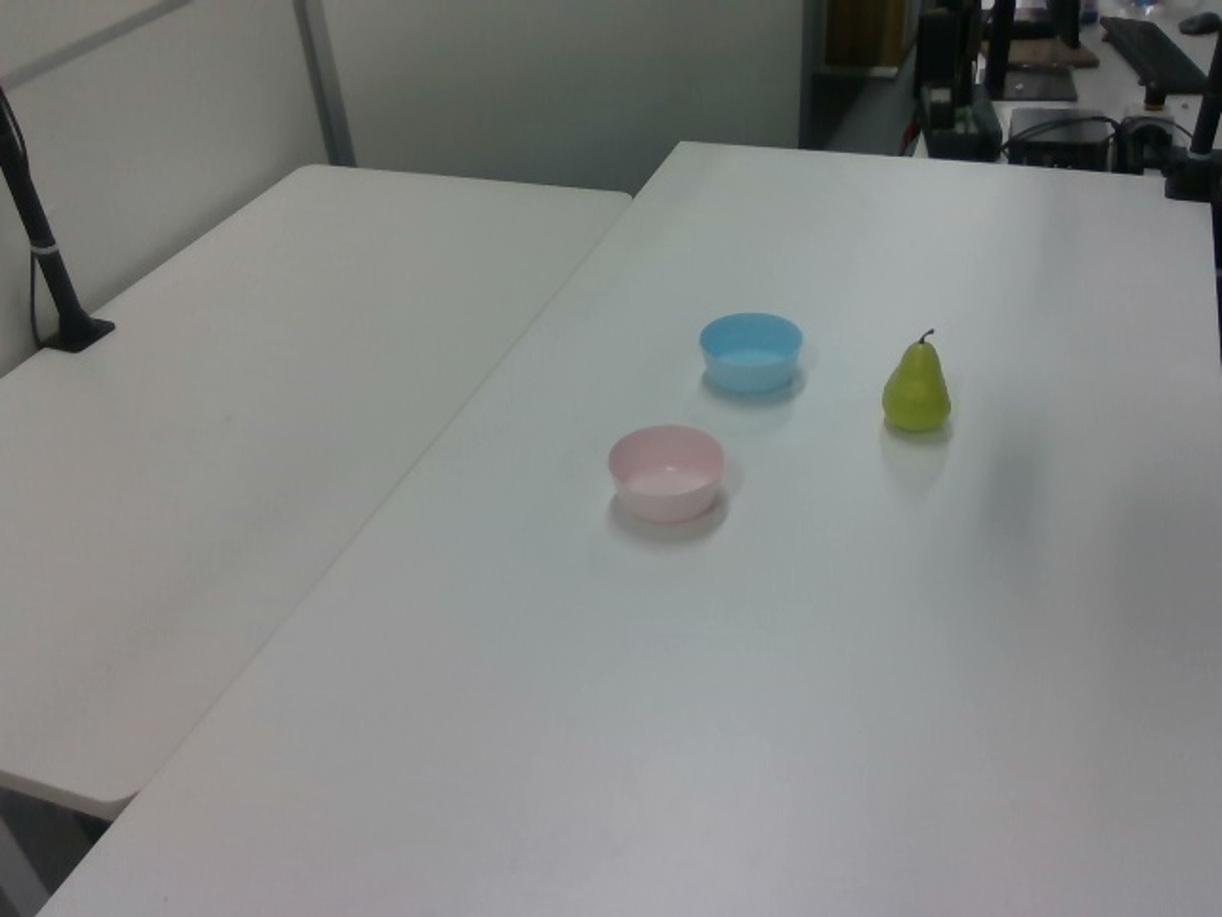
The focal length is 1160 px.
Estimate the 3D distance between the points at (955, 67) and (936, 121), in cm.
4.6
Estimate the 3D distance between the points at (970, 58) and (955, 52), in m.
0.085
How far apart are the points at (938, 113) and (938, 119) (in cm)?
0.6
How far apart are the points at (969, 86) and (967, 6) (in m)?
0.085
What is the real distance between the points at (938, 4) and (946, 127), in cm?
10.2
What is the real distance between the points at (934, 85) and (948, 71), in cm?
1.7
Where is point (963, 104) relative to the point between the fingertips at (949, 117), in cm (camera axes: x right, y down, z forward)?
2.2, -2.2, 3.1
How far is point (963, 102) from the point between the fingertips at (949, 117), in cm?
4.4
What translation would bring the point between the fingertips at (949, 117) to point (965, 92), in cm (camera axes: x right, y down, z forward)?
2.2, -3.1, 2.6
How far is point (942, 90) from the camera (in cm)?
101.1
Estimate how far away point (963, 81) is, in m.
1.095
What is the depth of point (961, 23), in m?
1.013
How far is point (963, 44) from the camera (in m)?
1.006
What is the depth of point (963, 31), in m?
1.009
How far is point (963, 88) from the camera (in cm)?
109.8
